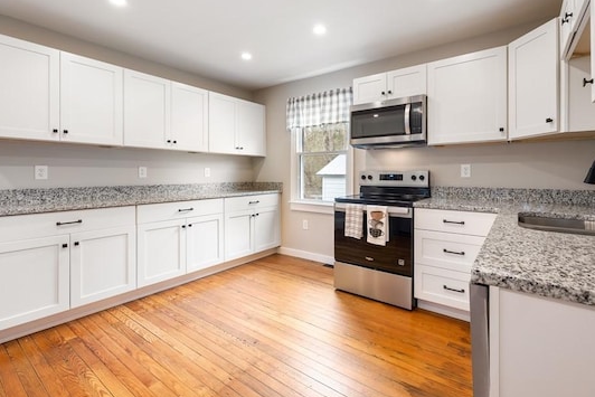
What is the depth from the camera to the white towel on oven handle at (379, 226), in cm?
261.3
